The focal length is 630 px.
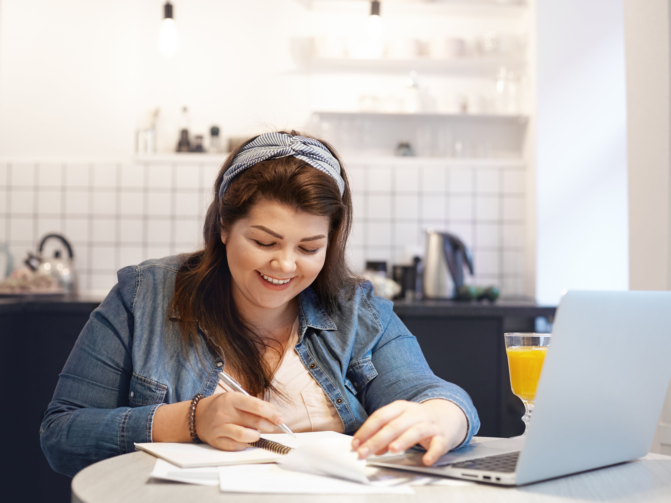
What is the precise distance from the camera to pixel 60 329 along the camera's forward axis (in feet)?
8.04

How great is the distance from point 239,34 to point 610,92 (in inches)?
71.5

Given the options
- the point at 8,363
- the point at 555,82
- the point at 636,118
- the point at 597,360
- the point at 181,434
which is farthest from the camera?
the point at 555,82

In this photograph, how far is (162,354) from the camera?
3.70ft

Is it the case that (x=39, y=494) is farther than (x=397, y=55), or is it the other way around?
(x=397, y=55)

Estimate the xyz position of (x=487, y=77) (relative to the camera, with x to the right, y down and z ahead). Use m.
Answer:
(0.76, -0.88, 3.16)

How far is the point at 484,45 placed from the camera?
3.05m

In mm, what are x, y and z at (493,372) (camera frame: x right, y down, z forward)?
(613, 469, 2445)

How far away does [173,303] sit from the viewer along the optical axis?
119 cm

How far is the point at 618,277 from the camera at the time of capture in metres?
2.91

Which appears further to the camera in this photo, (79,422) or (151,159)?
(151,159)

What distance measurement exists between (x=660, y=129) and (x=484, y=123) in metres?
1.76

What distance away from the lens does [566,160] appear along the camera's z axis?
2.96 metres

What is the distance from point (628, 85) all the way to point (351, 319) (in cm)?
99

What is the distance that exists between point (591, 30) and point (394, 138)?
1.05m

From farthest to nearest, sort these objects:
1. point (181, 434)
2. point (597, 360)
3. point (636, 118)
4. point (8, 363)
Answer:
point (8, 363) → point (636, 118) → point (181, 434) → point (597, 360)

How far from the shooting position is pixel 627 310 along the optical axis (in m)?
0.69

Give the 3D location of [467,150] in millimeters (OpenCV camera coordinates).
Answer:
(661, -508, 3161)

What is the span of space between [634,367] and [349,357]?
1.89 feet

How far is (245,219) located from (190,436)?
403 millimetres

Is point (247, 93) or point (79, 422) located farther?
point (247, 93)

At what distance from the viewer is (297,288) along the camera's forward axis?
1182mm

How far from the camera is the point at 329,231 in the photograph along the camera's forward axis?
130cm
